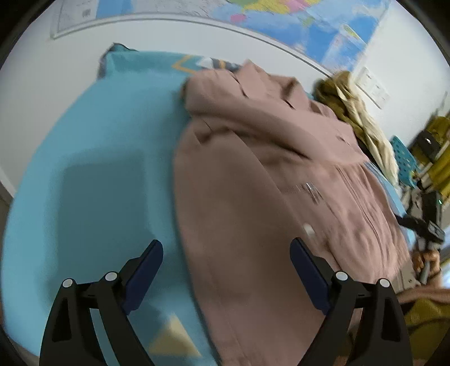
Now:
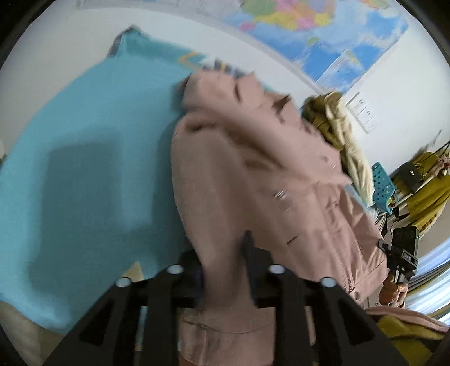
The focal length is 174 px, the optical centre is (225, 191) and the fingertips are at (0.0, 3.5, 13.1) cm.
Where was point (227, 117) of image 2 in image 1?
[236, 114]
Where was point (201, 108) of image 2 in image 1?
[206, 110]
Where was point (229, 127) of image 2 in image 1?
[241, 124]
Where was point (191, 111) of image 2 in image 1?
[197, 115]
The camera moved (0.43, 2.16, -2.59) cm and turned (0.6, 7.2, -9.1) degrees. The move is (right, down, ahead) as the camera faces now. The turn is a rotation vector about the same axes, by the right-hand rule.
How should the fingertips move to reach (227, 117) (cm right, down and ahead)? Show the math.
Same point in image 1: (236, 114)
Lens distortion: small
Without the rotation = (236, 114) rotated by (-0.6, -7.2, 9.1) degrees = (226, 117)
Parallax in x = 226 - 227 = -1 px, too small to triangulate
Depth ≈ 20.4 cm
Right of the camera ≈ 0.3 cm
Down from the camera ≈ -9.4 cm
From the fingertips = (right, down, depth) - fingertips = (0.3, -9.4, 20.4) - (0.0, 3.5, 13.1) = (0.3, -12.9, 7.3) cm
Is that point where the fingertips would close? no
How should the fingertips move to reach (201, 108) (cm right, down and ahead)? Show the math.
Same point in image 1: (206, 110)
Lens distortion: small
Without the rotation = (206, 110) rotated by (-0.6, -7.2, 9.1) degrees = (197, 107)
Parallax in x = 197 - 201 = -4 px, too small to triangulate
Depth ≈ 20.0 cm
Right of the camera ≈ -3.0 cm
Down from the camera ≈ -10.5 cm
From the fingertips = (right, down, depth) - fingertips = (-3.0, -10.5, 20.0) - (0.0, 3.5, 13.1) = (-3.0, -14.0, 6.9) cm
Is that point where the fingertips would close? no
